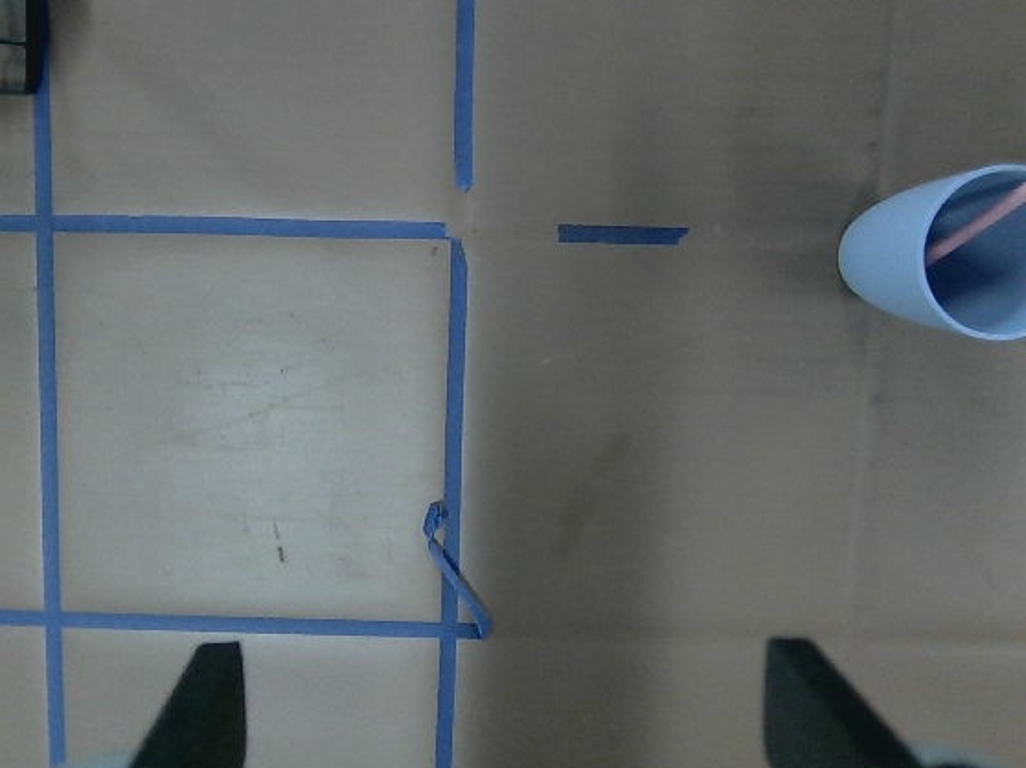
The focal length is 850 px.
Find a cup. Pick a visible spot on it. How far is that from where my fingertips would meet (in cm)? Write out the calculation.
Where the fingertips would meet: at (508, 648), depth ≈ 16.0 cm
Cup: at (953, 258), depth ≈ 46.7 cm
Ahead = object depth − fingertip depth = 46.7 − 16.0 = 30.7 cm
Right of the fingertips ≈ 26.8 cm
Down from the fingertips ≈ -10.3 cm
Distance = √(ahead² + right² + down²) = √(30.7² + 26.8² + (-10.3)²) = 42.0 cm
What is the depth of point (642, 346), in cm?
49.2
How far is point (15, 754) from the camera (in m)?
0.527
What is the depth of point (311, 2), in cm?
47.4
